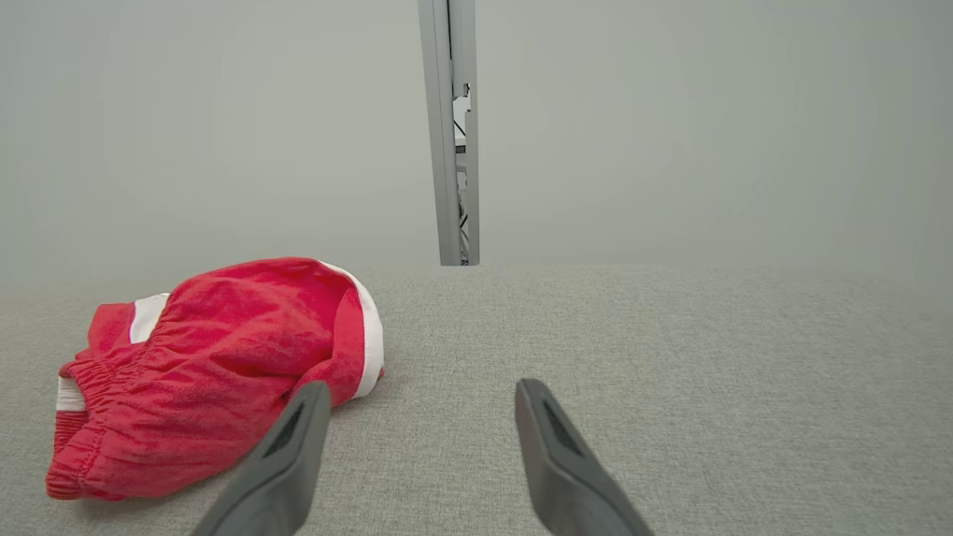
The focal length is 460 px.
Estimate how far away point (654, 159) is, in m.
0.618
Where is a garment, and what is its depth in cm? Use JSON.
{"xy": [220, 371], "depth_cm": 21.1}
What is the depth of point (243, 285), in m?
0.250
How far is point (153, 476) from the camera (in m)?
0.205
